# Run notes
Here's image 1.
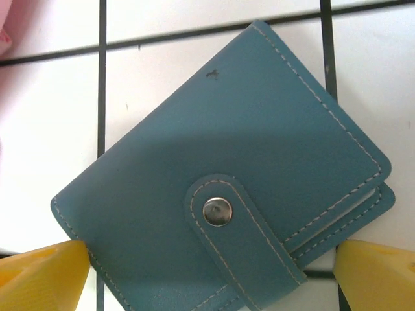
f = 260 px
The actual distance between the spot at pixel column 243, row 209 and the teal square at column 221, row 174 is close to 12 mm.
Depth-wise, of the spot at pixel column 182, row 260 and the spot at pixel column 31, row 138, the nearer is the spot at pixel column 182, row 260.
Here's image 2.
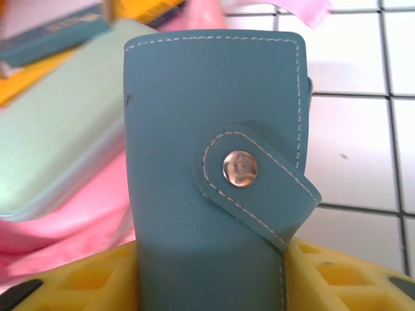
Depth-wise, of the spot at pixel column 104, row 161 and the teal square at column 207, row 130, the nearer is the teal square at column 207, row 130.
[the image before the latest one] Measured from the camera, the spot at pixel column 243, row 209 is 78 mm away.
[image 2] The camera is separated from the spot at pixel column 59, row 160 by 169 mm.
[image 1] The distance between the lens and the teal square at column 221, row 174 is 80 mm.
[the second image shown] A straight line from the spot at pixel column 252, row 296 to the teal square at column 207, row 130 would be 50 mm long.
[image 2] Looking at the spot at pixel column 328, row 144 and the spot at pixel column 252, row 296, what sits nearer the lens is the spot at pixel column 252, row 296.
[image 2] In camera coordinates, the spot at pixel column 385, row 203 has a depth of 187 mm.
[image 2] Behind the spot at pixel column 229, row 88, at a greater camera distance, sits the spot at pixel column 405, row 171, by 123 mm.
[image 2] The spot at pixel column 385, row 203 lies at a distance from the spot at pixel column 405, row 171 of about 31 mm.
